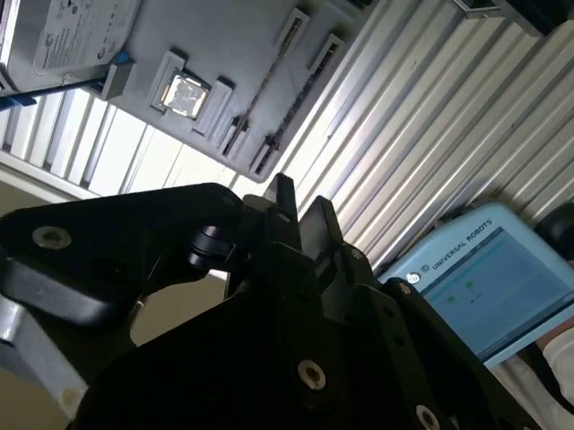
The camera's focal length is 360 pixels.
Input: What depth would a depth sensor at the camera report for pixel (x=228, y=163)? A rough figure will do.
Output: 36 cm.
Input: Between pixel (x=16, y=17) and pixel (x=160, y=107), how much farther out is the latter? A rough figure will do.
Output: 15 cm.
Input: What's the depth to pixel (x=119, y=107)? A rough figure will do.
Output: 34 cm.
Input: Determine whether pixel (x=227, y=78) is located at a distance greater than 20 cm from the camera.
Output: Yes.
